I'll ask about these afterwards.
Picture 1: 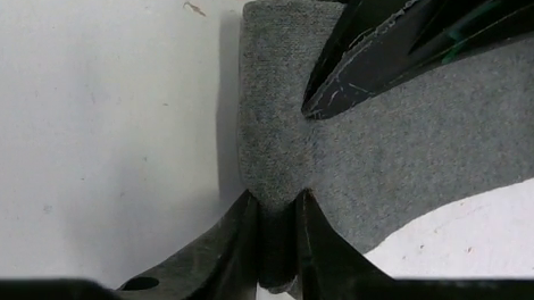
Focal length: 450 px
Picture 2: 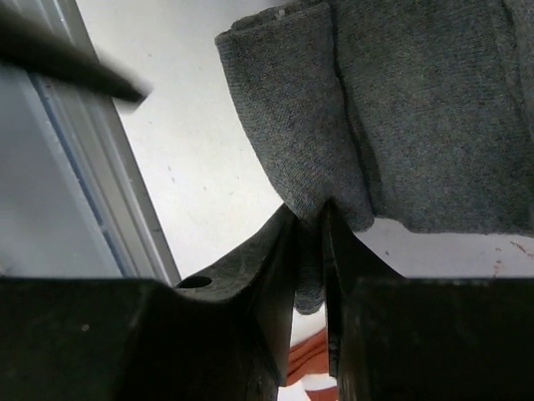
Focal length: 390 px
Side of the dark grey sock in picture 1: right.
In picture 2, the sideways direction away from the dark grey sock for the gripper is left.
